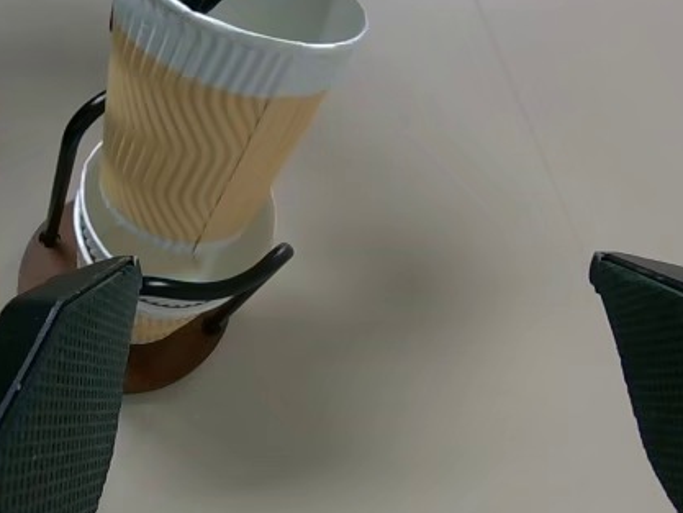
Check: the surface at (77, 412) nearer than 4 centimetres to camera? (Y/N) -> N
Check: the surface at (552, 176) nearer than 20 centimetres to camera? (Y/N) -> N
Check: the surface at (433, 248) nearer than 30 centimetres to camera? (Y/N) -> N
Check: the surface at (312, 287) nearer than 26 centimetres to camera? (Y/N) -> N
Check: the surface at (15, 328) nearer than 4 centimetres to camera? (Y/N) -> N
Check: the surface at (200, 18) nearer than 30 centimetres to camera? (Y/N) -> Y
